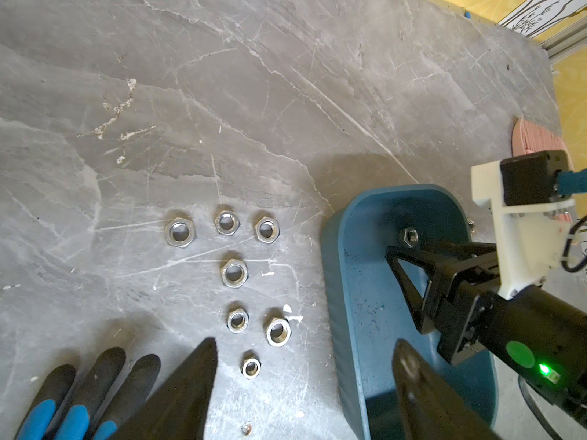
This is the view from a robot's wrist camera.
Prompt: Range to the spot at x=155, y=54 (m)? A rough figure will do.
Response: 0.24m.

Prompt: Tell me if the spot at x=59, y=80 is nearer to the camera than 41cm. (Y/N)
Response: Y

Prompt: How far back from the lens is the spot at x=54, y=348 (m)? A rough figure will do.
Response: Maybe 0.19m.

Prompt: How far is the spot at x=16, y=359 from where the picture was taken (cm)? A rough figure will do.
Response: Somewhere near 19cm.

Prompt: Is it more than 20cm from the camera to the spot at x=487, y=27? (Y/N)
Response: Y

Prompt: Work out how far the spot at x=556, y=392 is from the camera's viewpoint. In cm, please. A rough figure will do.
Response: 15cm or so.

